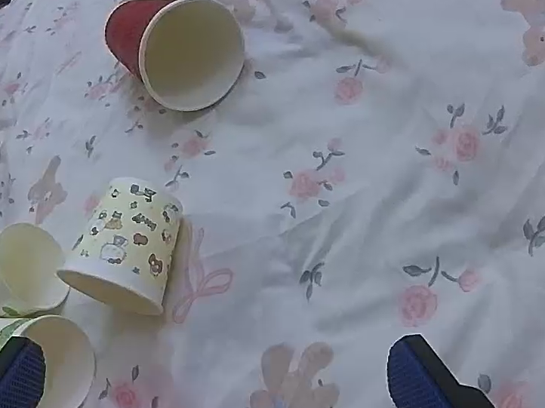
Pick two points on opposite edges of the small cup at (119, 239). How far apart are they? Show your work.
Real span ≈ 5.5 cm
Edge pixels: (88, 224), (170, 264)
Span in the image = √((170 - 88)² + (264 - 224)²) = 91 px
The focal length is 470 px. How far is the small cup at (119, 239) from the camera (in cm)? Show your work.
Distance = focal length · real span / span in the image = 470 · 5.5 / 91 = 28.4 cm
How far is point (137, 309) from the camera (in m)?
0.30
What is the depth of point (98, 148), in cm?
40.6
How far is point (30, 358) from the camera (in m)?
0.11
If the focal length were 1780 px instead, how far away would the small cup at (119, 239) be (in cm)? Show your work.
Distance = focal length · real span / span in the image = 1780 · 5.5 / 91 = 107.6 cm
